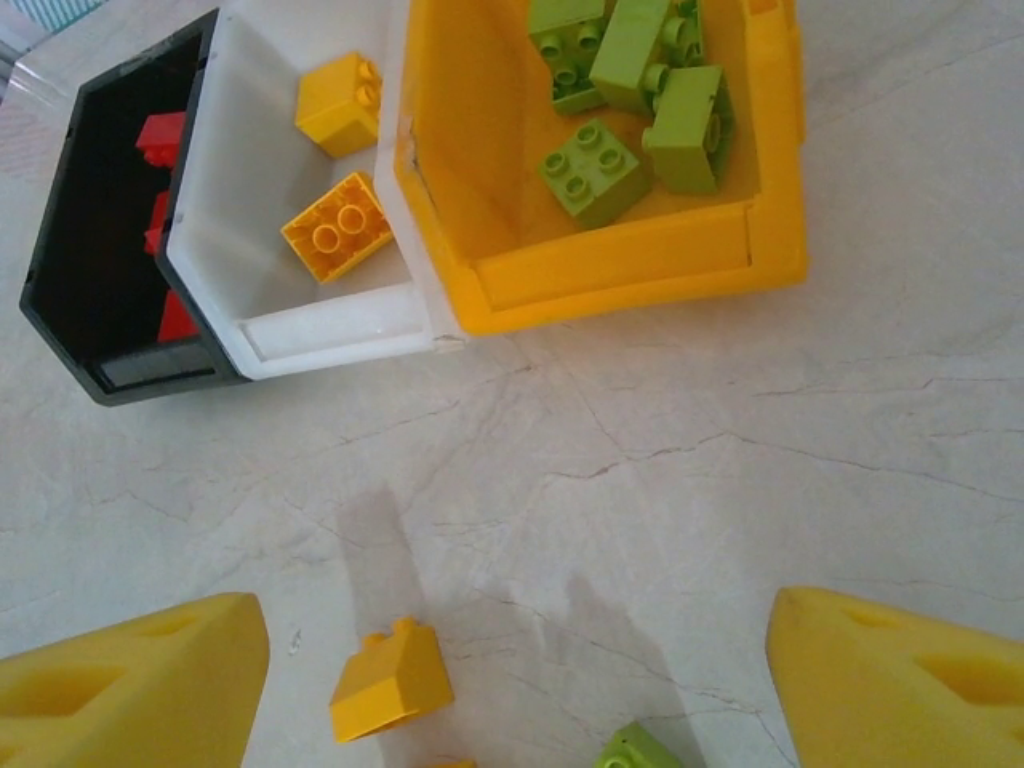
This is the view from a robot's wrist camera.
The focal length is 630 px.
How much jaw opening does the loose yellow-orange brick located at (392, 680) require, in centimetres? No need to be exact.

4 centimetres

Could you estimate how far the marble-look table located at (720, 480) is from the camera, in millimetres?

211 millimetres

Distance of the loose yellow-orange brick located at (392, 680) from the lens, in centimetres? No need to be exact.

21 centimetres

